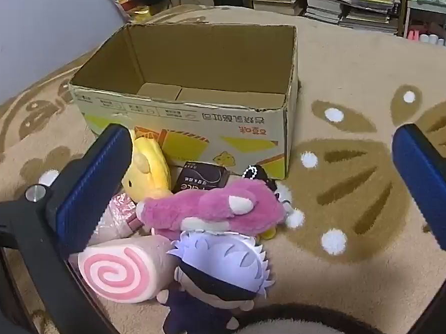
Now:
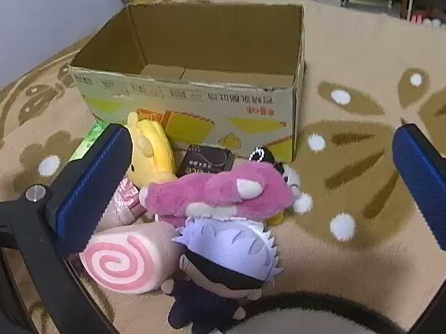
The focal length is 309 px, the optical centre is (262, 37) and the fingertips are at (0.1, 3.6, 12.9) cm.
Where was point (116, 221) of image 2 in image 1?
[113, 234]
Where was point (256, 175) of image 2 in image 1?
[247, 193]
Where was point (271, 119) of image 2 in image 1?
[263, 138]
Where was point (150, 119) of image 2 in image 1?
[147, 137]
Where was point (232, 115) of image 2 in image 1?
[226, 134]
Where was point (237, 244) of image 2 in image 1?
[229, 257]
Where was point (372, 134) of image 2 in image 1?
[364, 151]
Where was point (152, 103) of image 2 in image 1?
[149, 122]
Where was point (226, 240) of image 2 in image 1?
[219, 253]
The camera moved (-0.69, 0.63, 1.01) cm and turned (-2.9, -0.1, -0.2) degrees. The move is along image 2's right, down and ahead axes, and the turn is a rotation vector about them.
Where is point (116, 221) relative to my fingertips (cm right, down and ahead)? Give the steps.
Match in image 1: (113, 234)
Lens distortion: too large to triangulate
Depth ≈ 22.9 cm
Right of the camera ≈ -13.8 cm
Down from the camera ≈ 17.3 cm
From the fingertips = (right, down, depth) − fingertips = (-13.8, 17.3, 22.9) − (0.1, 3.6, 12.9) = (-13.9, 13.7, 10.0) cm
Between the fingers? no
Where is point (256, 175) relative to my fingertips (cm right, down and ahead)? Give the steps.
Match in image 1: (247, 193)
Lens distortion: too large to triangulate
Depth ≈ 21.2 cm
Right of the camera ≈ -0.5 cm
Down from the camera ≈ 10.2 cm
From the fingertips = (right, down, depth) − fingertips = (-0.5, 10.2, 21.2) − (0.1, 3.6, 12.9) = (-0.6, 6.6, 8.3) cm
Between the fingers? no
